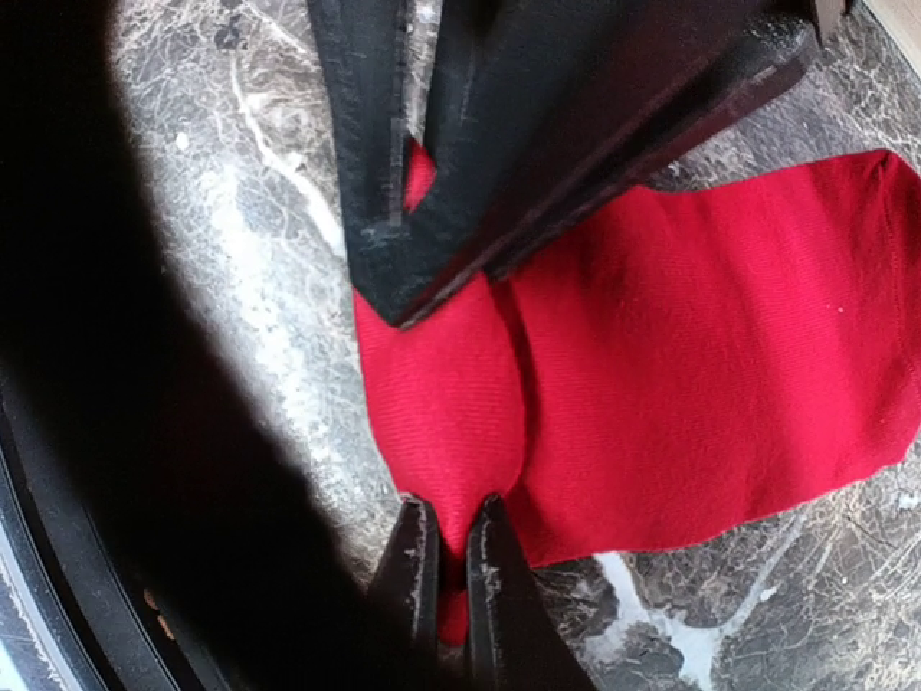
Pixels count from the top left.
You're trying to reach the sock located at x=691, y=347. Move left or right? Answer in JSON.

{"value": "right"}

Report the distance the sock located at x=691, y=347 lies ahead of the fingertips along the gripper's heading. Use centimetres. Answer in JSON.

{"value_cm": 3.0}

